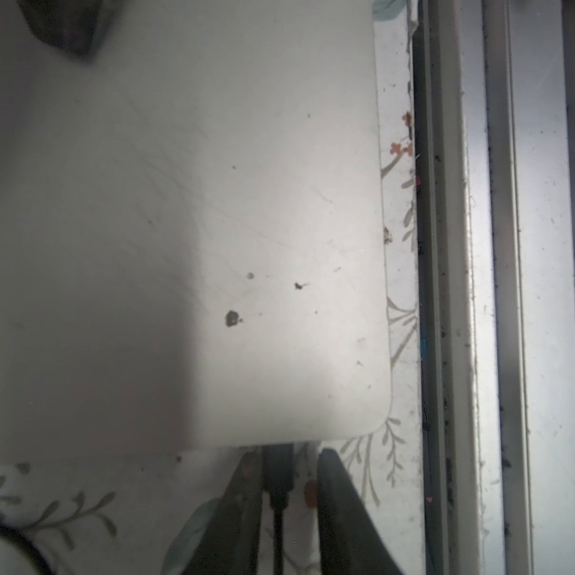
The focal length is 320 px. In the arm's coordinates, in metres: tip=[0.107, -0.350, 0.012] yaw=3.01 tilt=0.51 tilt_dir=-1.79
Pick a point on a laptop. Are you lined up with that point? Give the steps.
Laptop: pixel (110, 249)
Going straight down, the gripper lands at: (299, 463)
Gap right in the picture ≈ -0.053 m
Gap up in the picture ≈ 0.060 m
Picture right, in the arm's axes = (cos(yaw), sin(yaw)) = (cos(3.01), sin(3.01)) = (-0.991, 0.131)
Picture up, in the arm's axes = (-sin(yaw), cos(yaw)) = (-0.131, -0.991)
Move = gap right × picture right + gap up × picture up = -0.053 × (-0.991, 0.131) + 0.060 × (-0.131, -0.991) = (0.045, -0.066) m
Goal = tip + move = (0.107, -0.350) + (0.045, -0.066) = (0.152, -0.416) m
Length of the move = √(0.045² + (-0.066)²) = 0.080 m
Lined up (within 0.02 m)? 0.080 ≥ 0.02, so no
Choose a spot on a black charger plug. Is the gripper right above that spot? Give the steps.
Black charger plug: pixel (278, 470)
Going straight down, the gripper lands at: (299, 463)
Gap right in the picture ≈ -0.007 m
Gap up in the picture ≈ -0.002 m
Picture right, in the arm's axes = (cos(yaw), sin(yaw)) = (cos(3.01), sin(3.01)) = (-0.991, 0.131)
Picture up, in the arm's axes = (-sin(yaw), cos(yaw)) = (-0.131, -0.991)
Move = gap right × picture right + gap up × picture up = -0.007 × (-0.991, 0.131) + (-0.002) × (-0.131, -0.991) = (0.007, 0.001) m
Goal = tip + move = (0.107, -0.350) + (0.007, 0.001) = (0.114, -0.349) m
Length of the move = √(0.007² + 0.001²) = 0.007 m
Lined up (within 0.02 m)? 0.007 < 0.02, so yes
